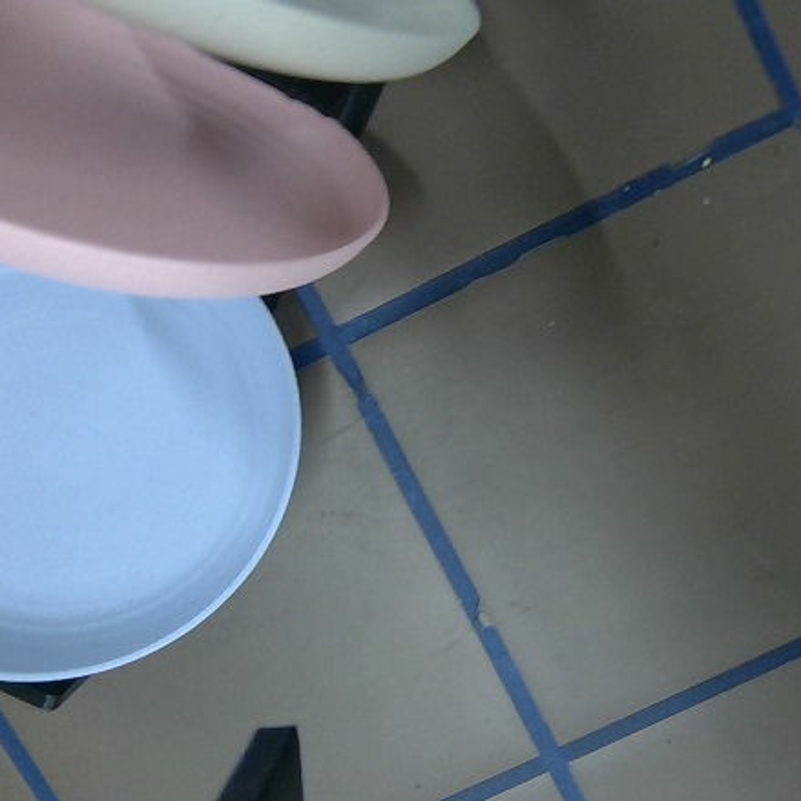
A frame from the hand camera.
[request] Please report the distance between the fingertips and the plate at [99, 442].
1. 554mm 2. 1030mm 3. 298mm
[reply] 3
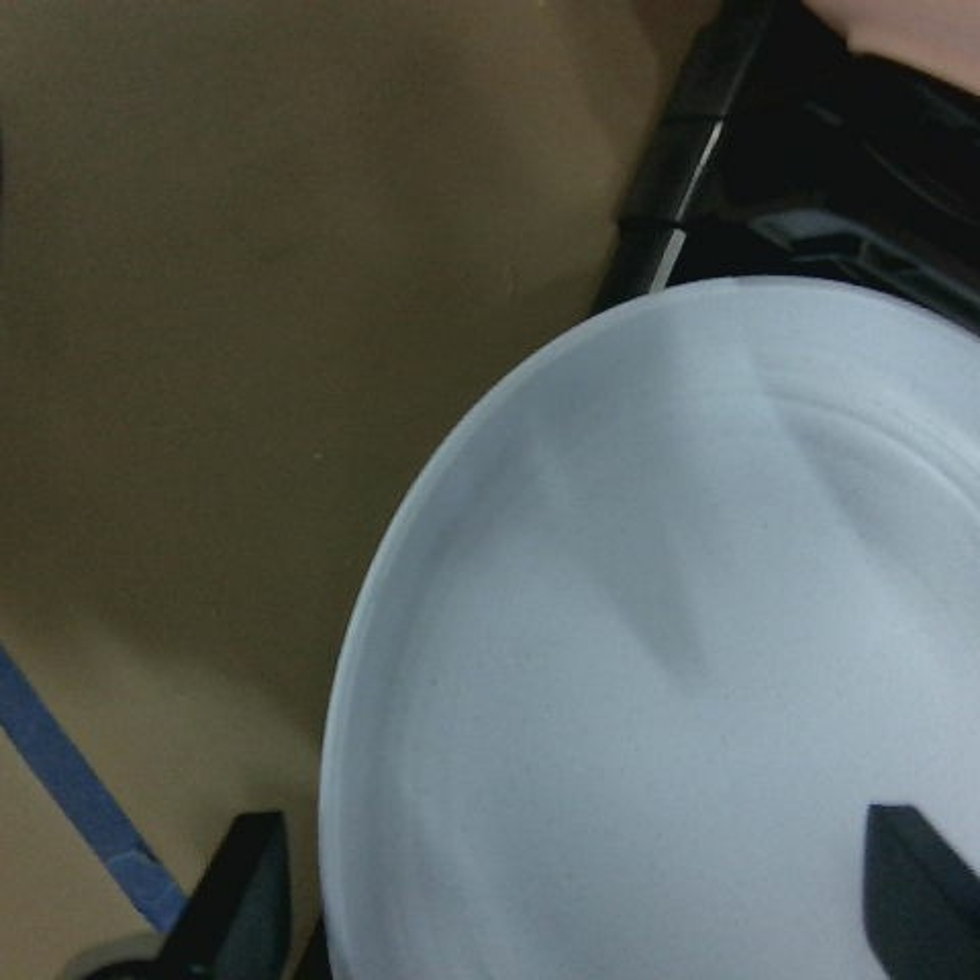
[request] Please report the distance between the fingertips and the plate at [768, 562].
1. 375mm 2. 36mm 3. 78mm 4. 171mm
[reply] 3
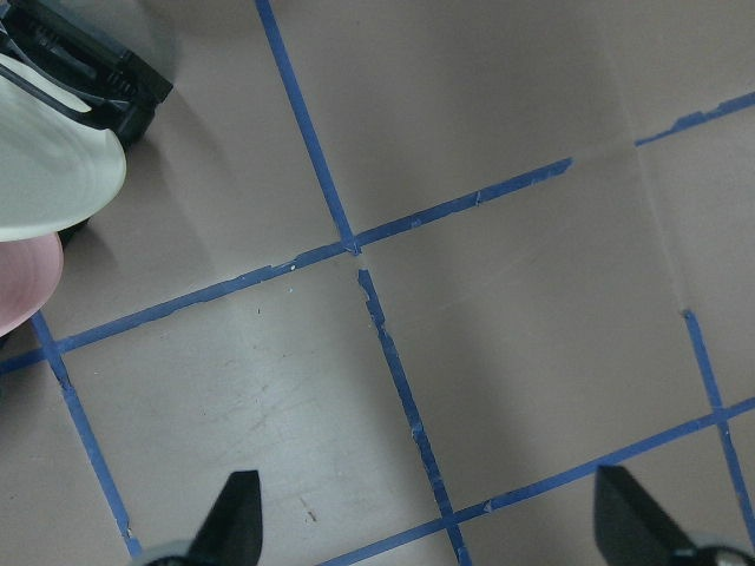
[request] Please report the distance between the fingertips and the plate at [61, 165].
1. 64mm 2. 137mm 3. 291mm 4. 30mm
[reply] 3
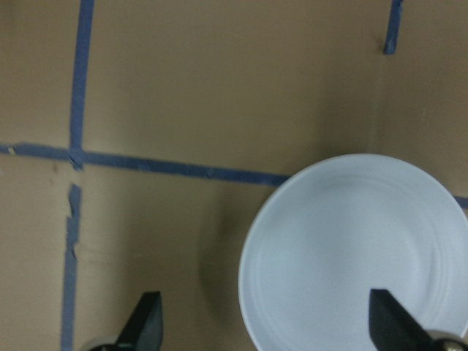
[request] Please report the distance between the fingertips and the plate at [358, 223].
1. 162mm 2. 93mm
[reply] 1
